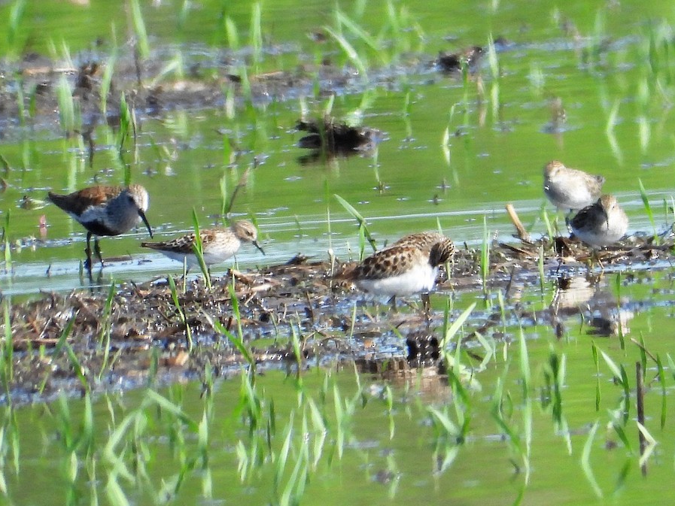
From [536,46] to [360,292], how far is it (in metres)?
11.9

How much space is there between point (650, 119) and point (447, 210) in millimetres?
4034

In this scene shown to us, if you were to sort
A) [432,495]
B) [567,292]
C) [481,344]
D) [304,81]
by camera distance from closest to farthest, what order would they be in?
[432,495] → [481,344] → [567,292] → [304,81]

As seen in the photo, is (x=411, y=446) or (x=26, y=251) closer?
(x=411, y=446)

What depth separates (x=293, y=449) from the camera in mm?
6720

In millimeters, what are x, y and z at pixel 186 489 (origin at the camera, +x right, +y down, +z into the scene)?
(-586, 920, 6270)

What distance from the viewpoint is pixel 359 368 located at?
802 centimetres

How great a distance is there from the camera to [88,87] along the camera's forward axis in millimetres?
18850

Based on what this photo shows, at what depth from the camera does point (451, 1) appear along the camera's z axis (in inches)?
986

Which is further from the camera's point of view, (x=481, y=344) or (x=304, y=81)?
(x=304, y=81)

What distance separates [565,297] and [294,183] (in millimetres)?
4850

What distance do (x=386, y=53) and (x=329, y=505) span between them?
615 inches

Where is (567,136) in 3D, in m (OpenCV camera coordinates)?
(2.17, -1.10, 15.17)

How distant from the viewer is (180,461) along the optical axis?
6.50m

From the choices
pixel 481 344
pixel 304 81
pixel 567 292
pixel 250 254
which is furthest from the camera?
pixel 304 81

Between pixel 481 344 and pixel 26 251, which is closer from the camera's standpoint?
pixel 481 344

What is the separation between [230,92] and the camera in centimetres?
1790

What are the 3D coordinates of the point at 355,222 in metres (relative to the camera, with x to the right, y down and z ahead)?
(0.14, -0.23, 12.24)

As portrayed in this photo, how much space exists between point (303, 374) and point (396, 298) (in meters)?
2.06

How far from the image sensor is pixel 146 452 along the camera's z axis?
6.63m

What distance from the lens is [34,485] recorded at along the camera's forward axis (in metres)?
6.49

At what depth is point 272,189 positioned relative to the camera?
13.7 m

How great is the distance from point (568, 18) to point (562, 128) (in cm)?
786
